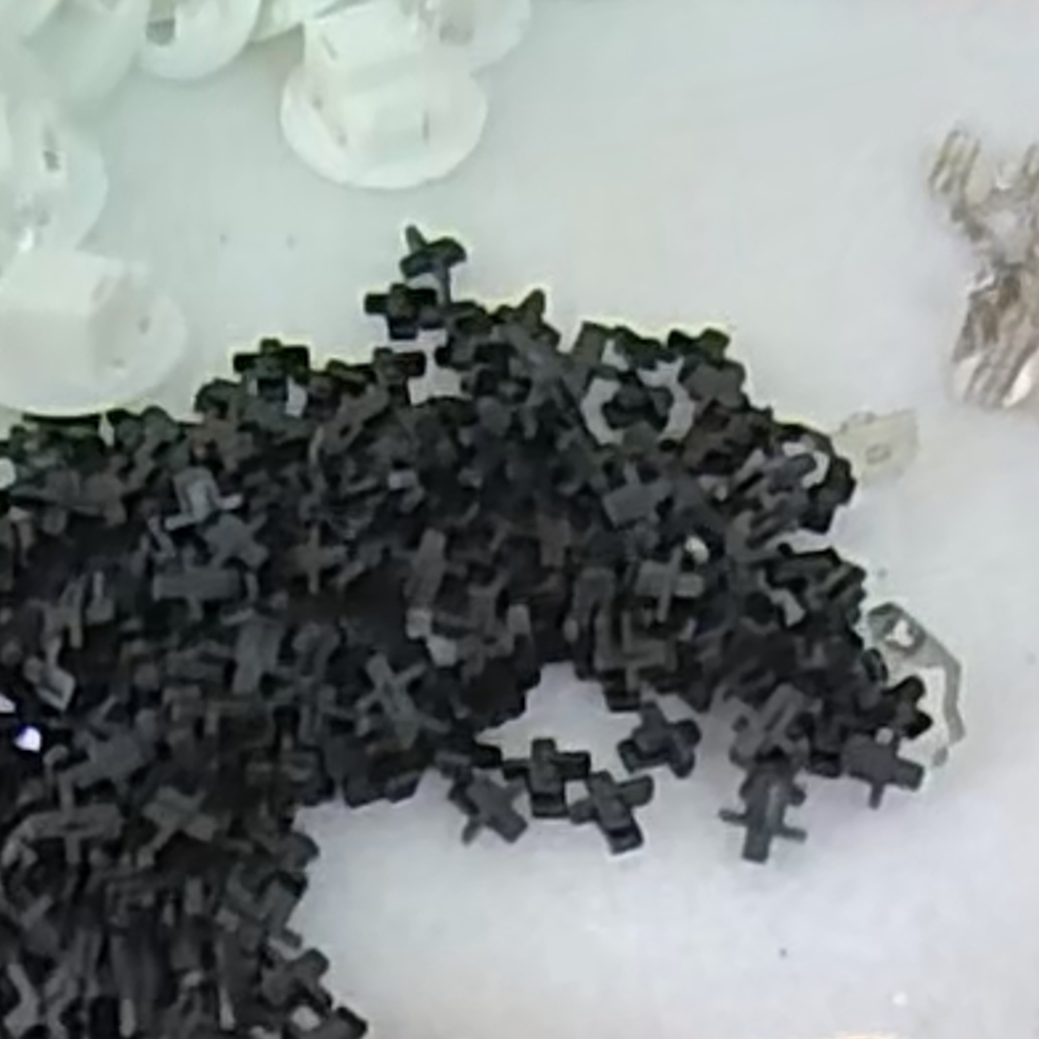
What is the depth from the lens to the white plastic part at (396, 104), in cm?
29.2
